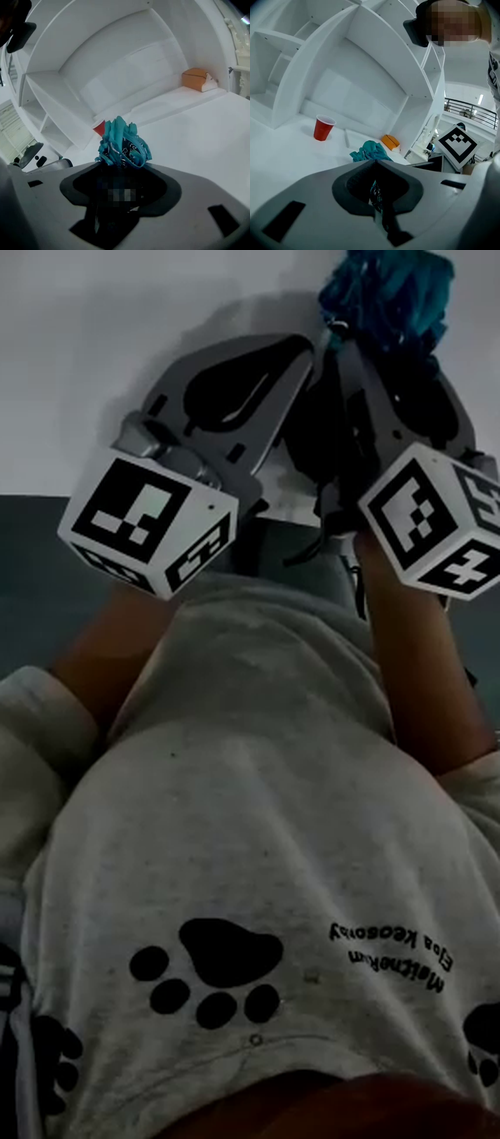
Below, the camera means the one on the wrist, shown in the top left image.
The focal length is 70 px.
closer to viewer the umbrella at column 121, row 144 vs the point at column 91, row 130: the umbrella at column 121, row 144
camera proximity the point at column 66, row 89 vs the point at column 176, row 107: the point at column 176, row 107
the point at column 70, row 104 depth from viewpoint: 0.37 meters
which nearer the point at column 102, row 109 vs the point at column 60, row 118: the point at column 60, row 118
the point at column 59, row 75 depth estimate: 0.33 meters
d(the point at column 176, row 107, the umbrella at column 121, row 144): 0.26 meters
